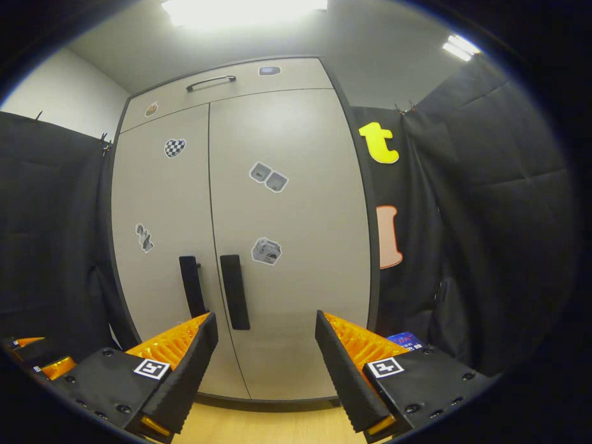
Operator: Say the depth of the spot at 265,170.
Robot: Its depth is about 32.1 cm.
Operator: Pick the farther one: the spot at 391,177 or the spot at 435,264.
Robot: The spot at 391,177 is farther.
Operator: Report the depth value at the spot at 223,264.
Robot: The spot at 223,264 sits about 28.6 cm away.
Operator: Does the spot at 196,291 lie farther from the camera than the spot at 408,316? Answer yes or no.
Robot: No.
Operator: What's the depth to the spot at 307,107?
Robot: Close to 32.6 cm.
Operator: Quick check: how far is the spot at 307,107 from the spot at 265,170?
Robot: It's about 16.1 cm.
